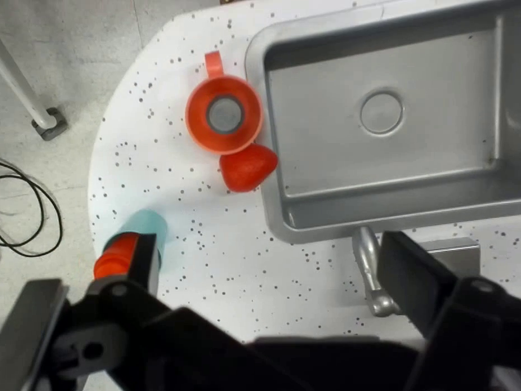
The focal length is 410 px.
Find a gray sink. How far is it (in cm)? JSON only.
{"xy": [436, 134], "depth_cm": 39.5}
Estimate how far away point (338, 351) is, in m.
0.093
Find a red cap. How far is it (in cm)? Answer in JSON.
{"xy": [117, 257], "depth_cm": 29.9}
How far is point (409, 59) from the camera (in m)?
0.378
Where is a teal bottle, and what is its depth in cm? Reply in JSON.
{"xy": [149, 225], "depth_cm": 36.4}
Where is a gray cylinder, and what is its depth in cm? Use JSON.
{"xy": [225, 115], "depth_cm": 29.1}
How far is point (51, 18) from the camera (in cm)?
89.4
